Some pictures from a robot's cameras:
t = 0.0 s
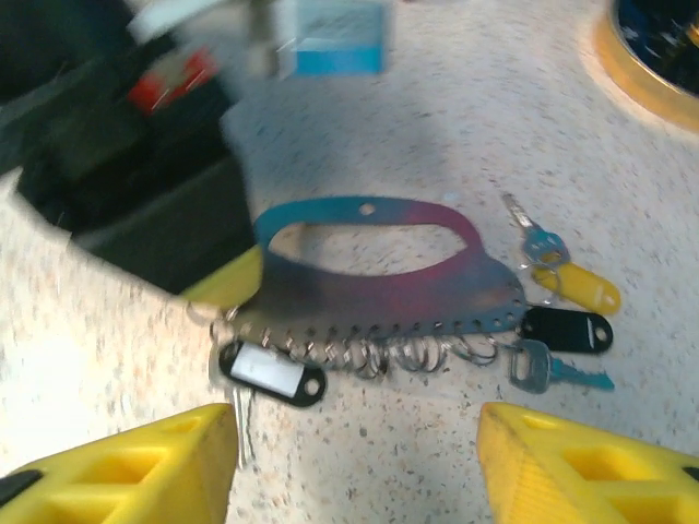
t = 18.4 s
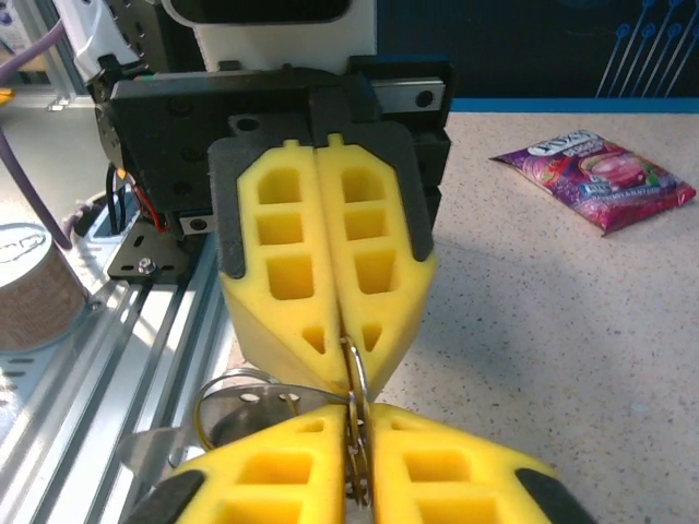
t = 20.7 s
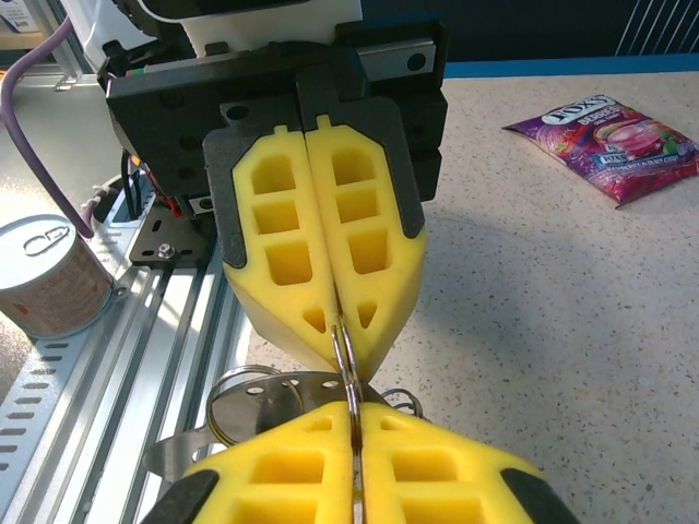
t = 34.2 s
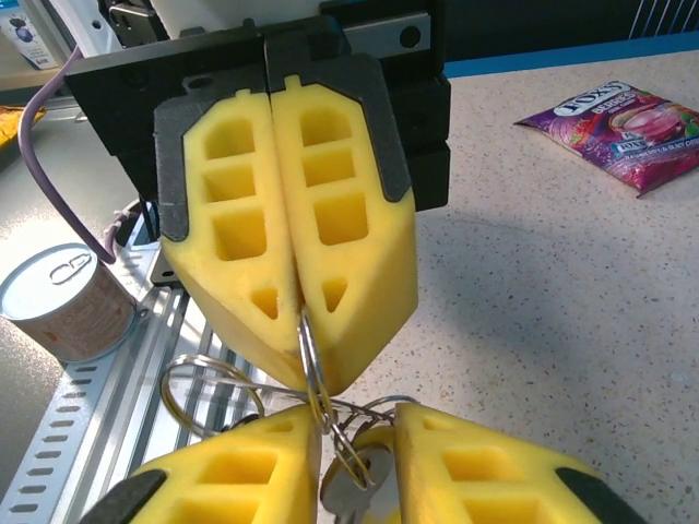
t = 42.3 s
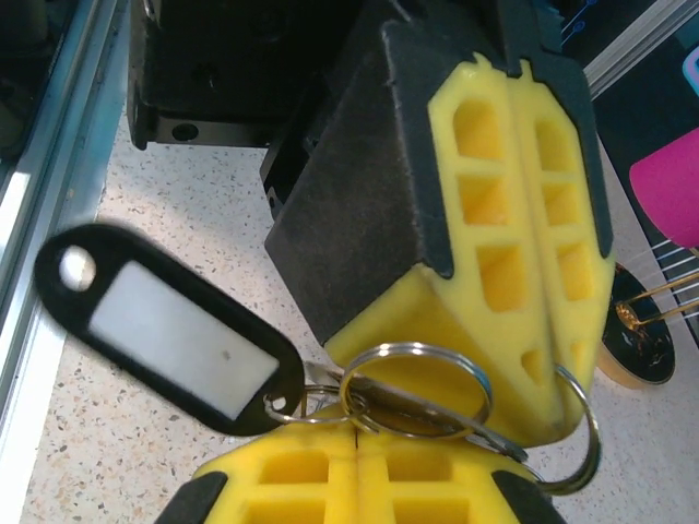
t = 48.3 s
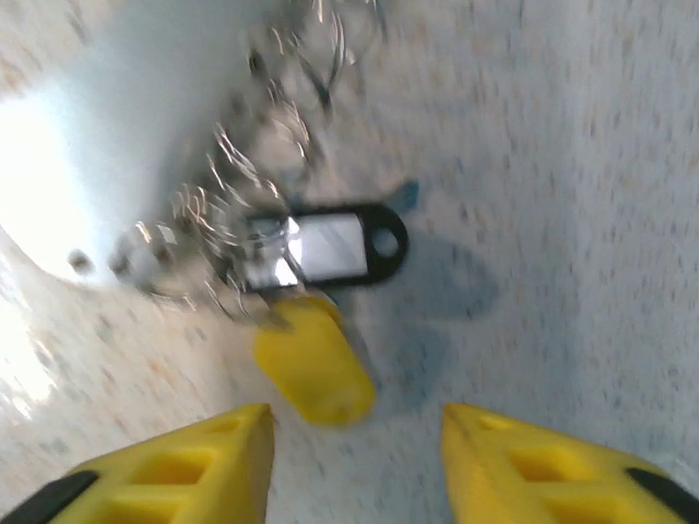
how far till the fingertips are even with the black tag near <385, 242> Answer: 4 cm
